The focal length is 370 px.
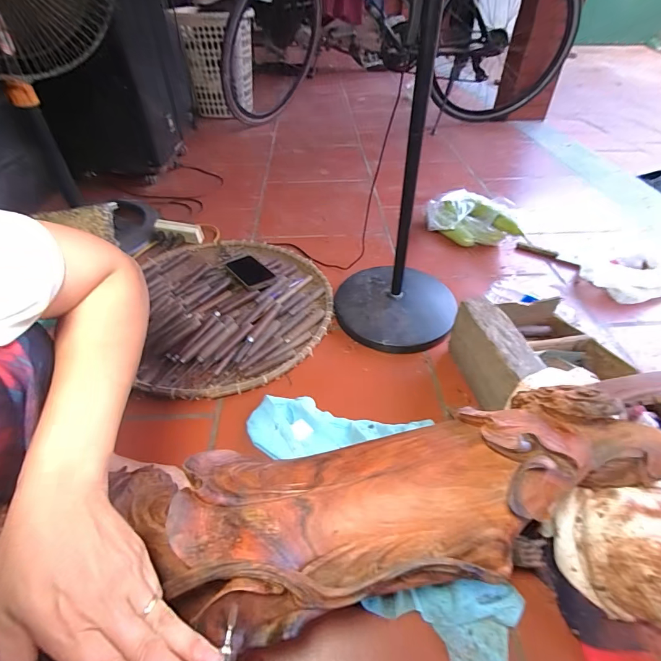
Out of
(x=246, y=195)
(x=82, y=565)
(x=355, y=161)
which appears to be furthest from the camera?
(x=355, y=161)

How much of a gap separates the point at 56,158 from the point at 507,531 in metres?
1.400

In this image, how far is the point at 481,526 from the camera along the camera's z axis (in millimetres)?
339

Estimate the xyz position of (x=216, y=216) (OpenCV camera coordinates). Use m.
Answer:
(-0.366, -0.364, 1.196)

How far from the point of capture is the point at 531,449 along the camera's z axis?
0.346 m

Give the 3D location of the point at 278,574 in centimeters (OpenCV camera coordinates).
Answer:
(-4.0, 18.9, 28.9)

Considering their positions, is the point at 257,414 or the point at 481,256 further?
the point at 481,256

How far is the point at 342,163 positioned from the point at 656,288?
47.50 inches

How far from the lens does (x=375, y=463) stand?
1.266 ft

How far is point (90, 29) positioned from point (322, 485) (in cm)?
95.1

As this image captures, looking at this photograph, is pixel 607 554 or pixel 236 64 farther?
pixel 236 64

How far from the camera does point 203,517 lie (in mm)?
331

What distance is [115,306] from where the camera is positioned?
328 millimetres

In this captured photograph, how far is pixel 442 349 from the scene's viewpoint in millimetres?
782

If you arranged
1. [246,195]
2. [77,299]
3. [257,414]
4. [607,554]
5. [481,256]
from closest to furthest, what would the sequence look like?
[77,299] < [607,554] < [257,414] < [481,256] < [246,195]

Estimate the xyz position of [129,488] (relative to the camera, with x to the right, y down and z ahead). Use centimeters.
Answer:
(-20.1, 15.8, 37.4)

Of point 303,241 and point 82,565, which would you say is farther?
point 303,241

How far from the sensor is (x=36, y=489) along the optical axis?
24.4cm

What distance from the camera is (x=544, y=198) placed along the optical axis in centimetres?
126.1

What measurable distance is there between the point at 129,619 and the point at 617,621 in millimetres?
517

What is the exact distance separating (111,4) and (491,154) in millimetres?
1425

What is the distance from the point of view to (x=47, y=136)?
1.050m

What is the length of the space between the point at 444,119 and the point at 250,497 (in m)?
2.024
